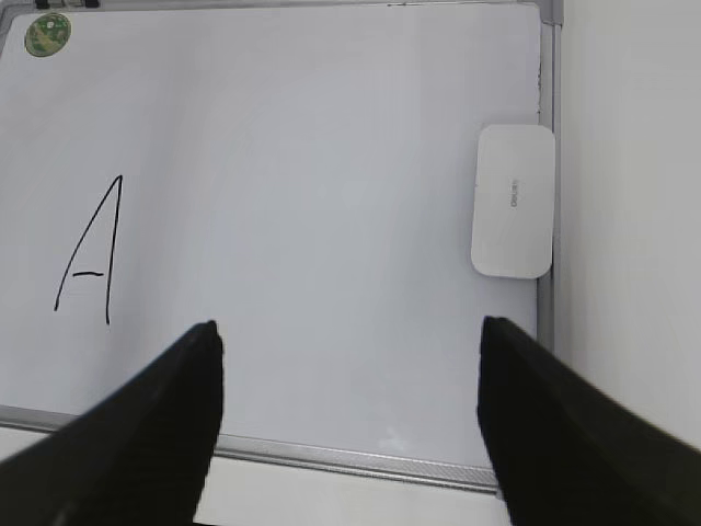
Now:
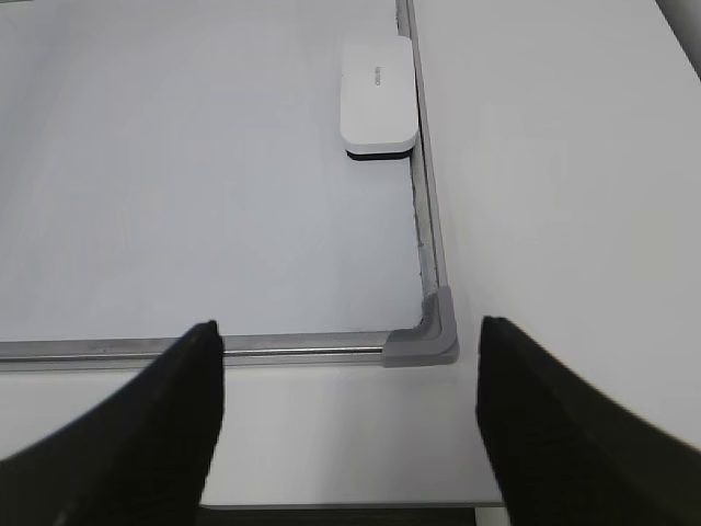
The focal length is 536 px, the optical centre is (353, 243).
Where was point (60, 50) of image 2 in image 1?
[189, 93]
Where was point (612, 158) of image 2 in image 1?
out of view
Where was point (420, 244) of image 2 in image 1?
hidden
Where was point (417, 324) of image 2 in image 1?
hidden
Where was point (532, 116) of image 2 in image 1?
[674, 239]
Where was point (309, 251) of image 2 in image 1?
[435, 377]
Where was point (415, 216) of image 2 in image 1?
hidden
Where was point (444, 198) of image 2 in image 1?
[566, 332]
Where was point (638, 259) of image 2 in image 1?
out of view
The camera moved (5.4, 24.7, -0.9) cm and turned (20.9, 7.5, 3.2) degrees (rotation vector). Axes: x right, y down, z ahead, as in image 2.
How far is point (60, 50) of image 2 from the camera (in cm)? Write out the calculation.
Same point in image 1: (189, 93)
Lens distortion: small
With the camera's turn undone = (189, 93) rotated by (-20.9, -7.5, -3.2) degrees = (112, 302)
Disparity in y = 302 − 50 = 252 px
Pixels from centre = 302 − 243 = 59 px
Depth = (focal length × move down − pixels from centre × move ahead) ÷ disparity = (536 × 24.7 − 59 × (-0.9)) ÷ 252 = (13239.2 − (-53.1)) ÷ 252 = 13292.3 ÷ 252 = 52.7 cm
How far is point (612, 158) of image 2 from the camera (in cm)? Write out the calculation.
Same point in image 1: out of view, so can't triangulate
Estimated depth ≈ 41.4 cm
